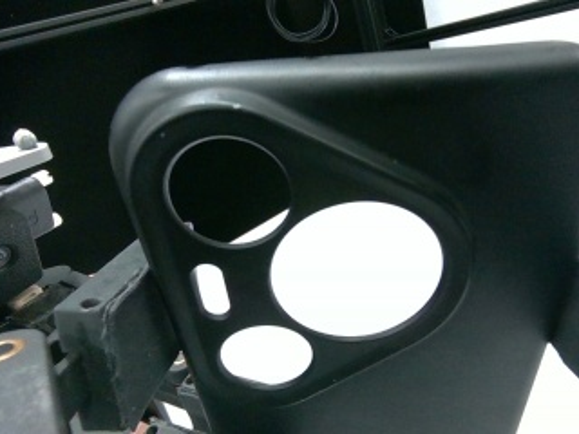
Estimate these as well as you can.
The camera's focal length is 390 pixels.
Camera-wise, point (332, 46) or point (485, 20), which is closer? Point (485, 20)
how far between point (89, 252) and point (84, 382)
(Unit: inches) About 51.4 inches
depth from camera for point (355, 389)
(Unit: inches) About 3.2 inches
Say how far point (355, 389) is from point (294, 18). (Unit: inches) About 60.8 inches
